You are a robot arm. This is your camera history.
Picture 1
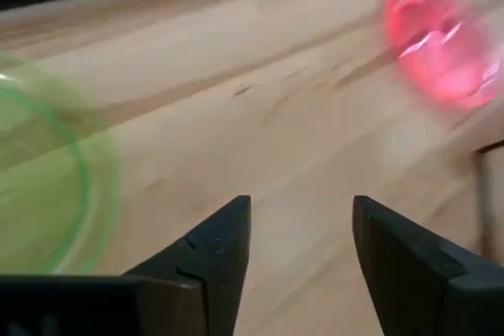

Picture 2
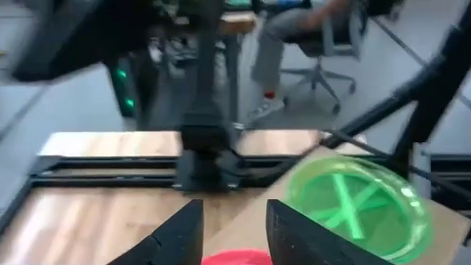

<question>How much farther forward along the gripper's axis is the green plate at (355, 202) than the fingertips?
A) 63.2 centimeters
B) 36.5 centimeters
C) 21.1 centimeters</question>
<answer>C</answer>
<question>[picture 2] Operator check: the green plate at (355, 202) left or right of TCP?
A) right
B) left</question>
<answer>A</answer>
